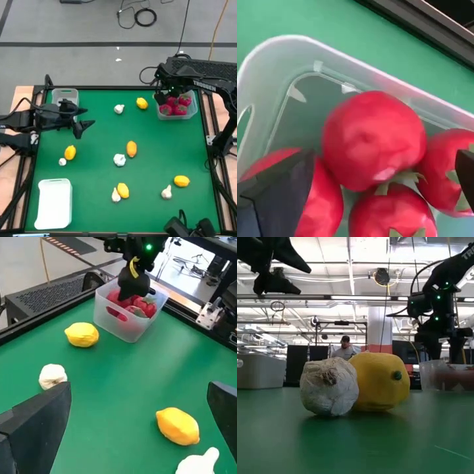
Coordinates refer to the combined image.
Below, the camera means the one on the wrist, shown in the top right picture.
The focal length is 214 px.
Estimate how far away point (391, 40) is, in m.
0.179
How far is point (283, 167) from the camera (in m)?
0.079
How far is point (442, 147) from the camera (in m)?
0.149
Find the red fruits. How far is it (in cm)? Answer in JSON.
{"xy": [372, 142], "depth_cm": 11.8}
